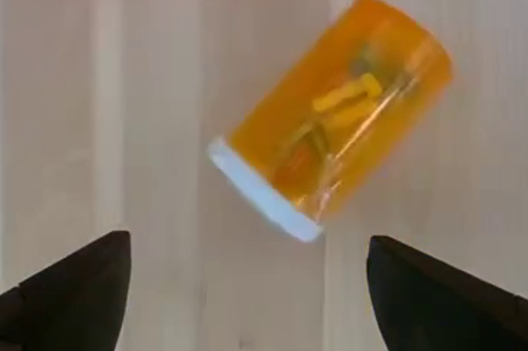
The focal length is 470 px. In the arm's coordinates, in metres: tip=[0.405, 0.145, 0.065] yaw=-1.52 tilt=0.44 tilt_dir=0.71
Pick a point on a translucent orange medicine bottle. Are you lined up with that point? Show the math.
Translucent orange medicine bottle: pixel (297, 156)
Going straight down, the gripper lands at: (287, 225)
Error right in the image: about 0.008 m
Error up in the image: about 0.025 m
Image right, in the arm's axes = (cos(yaw), sin(yaw)) = (cos(-1.52), sin(-1.52)) = (0.051, -0.999)
Image up, in the arm's axes = (-sin(yaw), cos(yaw)) = (0.999, 0.051)
Move = error right * image right + error up * image up = 0.008 * (0.051, -0.999) + 0.025 * (0.999, 0.051) = (0.025, -0.007) m
New position = tip + move = (0.405, 0.145) + (0.025, -0.007) = (0.430, 0.138) m
Distance to move = sqrt(0.025^2 + (-0.007)^2) = 0.026 m
Lined up (within 0.02 m)? 0.026 >= 0.02, so no
